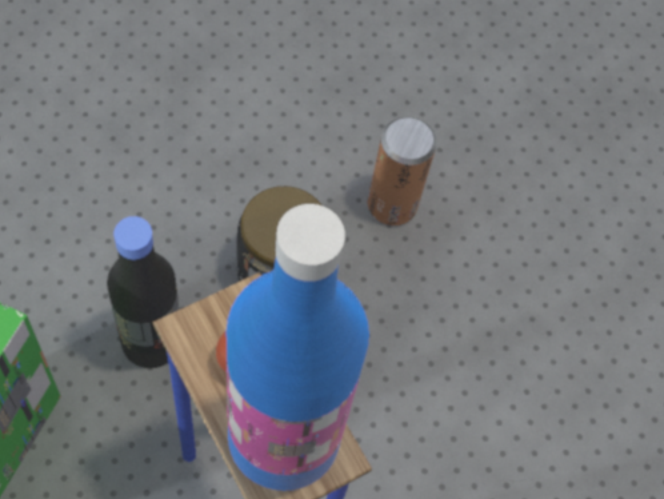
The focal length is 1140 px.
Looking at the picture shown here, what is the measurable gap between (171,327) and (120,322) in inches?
8.99

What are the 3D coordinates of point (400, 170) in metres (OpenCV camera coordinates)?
(0.065, -0.075, 1.084)

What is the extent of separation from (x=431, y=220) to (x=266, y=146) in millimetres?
194

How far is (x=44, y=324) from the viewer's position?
1.113m

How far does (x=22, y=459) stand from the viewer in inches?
41.30

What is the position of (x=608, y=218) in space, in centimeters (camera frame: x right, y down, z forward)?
(29.2, -3.3, 121.4)

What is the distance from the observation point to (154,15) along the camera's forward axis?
1286 mm

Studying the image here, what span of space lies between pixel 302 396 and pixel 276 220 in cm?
48.8

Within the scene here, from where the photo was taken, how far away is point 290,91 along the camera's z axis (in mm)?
1254

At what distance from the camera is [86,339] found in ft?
3.640

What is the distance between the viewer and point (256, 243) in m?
1.052

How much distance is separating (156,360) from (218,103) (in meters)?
0.310

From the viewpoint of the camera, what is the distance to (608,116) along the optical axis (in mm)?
1271

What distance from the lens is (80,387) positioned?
1.088m

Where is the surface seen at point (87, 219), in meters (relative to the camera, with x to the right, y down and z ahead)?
(-0.252, -0.031, 1.167)

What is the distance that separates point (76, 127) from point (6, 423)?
1.226 feet

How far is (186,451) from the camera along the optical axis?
3.392 ft

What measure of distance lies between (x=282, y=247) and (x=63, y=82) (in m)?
0.808
